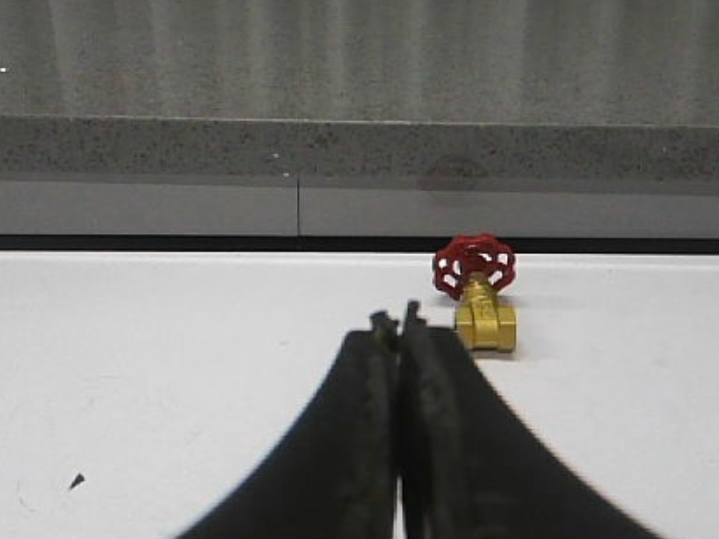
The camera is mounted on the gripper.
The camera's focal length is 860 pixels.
(1) Depth of point 83,237 from the viewer?
Solution: 61.1 centimeters
(2) Which is nearer to us in this shot, point 223,380 or point 490,524?
Solution: point 490,524
(3) hey which is further back, point 30,111 or the brass valve at 480,296
Solution: point 30,111
(4) Let me know the depth of point 557,342.
Solution: 50.2 centimeters
(5) Compute the depth of point 231,471 in camera coordinates.
Solution: 40.9 centimeters
